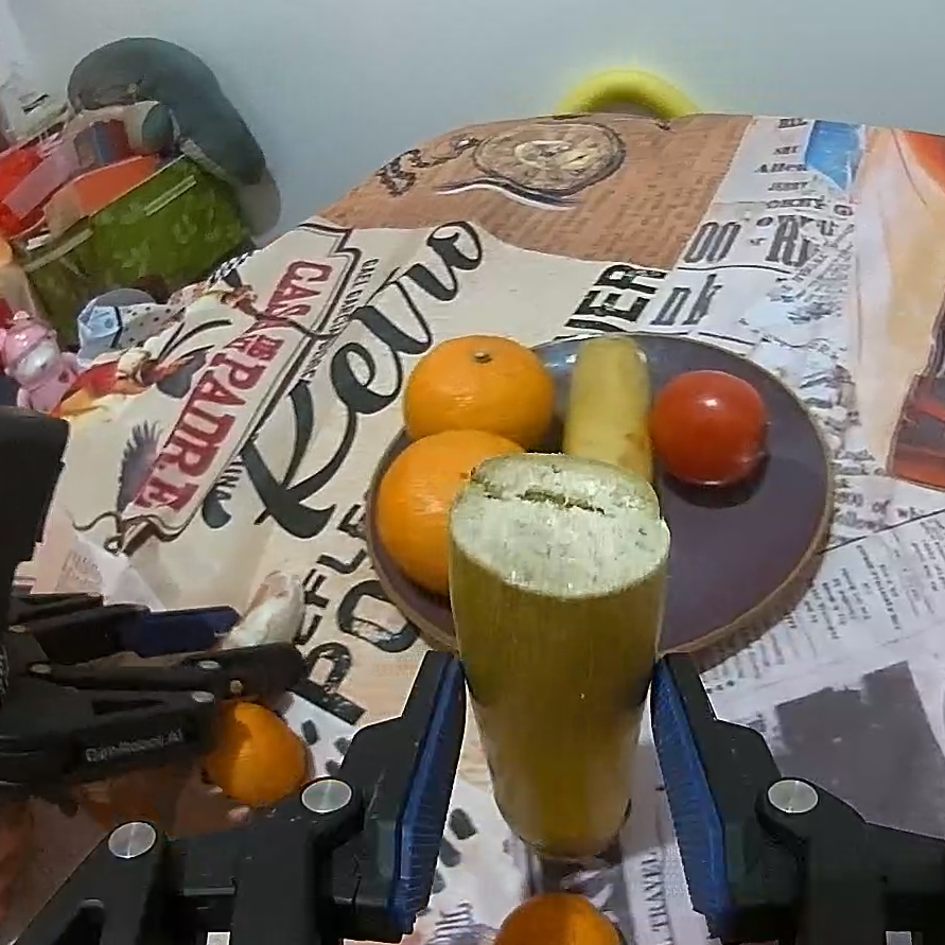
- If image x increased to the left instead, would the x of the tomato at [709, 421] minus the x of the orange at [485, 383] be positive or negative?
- negative
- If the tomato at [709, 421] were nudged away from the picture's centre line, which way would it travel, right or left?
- right
